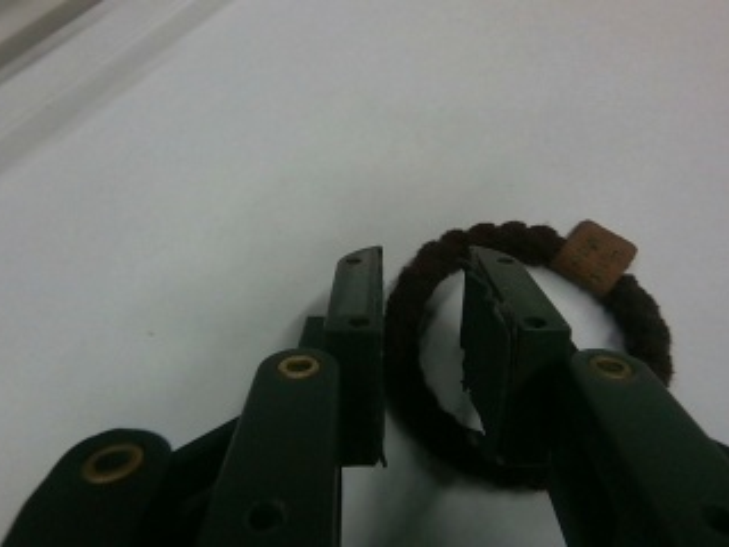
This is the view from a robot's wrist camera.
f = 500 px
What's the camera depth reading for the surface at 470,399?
9.8 centimeters
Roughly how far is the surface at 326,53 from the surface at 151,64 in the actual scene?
5.5 centimeters
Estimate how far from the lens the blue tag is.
I don't see any blue tag in this image.
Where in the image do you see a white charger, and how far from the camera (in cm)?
I can't see the white charger here.
